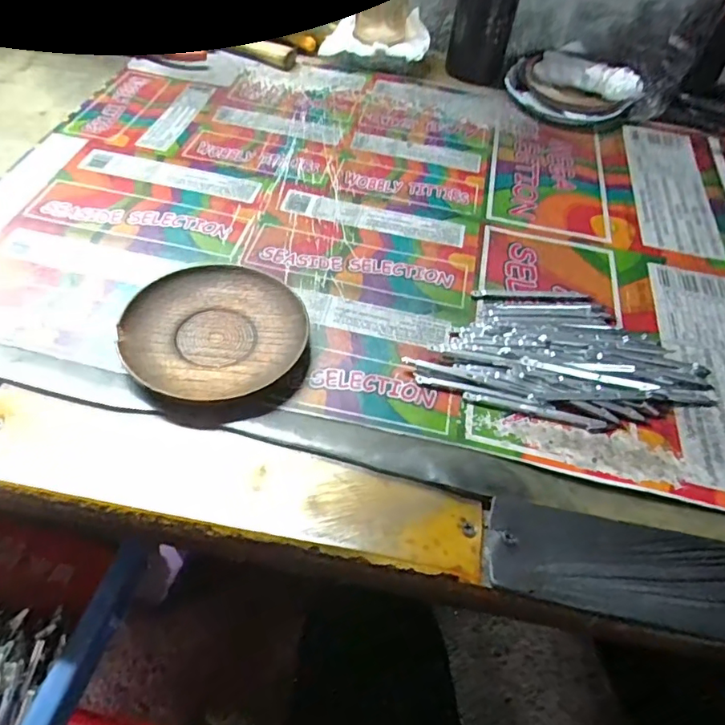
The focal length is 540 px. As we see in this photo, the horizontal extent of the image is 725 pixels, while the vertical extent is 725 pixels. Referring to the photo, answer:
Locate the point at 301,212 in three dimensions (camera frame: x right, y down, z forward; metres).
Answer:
(-0.051, -0.126, 0.451)

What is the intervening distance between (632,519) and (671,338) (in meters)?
0.167

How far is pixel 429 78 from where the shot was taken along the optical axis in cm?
62.3

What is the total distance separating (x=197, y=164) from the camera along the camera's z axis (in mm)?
476

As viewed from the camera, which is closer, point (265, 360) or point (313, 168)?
point (265, 360)

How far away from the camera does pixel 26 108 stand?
504 mm

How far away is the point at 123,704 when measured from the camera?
769 millimetres

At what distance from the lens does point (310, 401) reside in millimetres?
334

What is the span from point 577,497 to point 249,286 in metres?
0.252

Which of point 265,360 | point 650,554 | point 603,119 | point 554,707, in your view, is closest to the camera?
point 650,554

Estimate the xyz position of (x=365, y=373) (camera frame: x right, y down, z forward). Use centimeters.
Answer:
(0.2, 0.7, 35.3)

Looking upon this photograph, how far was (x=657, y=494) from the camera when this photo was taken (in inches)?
12.28

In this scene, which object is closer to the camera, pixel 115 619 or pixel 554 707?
pixel 115 619

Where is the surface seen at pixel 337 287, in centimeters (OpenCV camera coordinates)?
(-1.9, -5.6, 39.9)

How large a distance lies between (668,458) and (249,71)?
1.816ft

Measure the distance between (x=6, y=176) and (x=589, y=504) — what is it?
1.651 ft

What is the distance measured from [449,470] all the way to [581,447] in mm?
88

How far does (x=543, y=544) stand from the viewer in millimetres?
279

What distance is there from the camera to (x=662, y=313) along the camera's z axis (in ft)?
1.364

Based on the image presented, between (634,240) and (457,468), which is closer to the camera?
(457,468)

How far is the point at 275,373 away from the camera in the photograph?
332 millimetres

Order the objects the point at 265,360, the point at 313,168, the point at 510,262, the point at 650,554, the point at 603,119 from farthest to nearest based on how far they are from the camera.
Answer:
the point at 603,119, the point at 313,168, the point at 510,262, the point at 265,360, the point at 650,554

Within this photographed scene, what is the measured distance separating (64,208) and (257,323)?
0.659ft
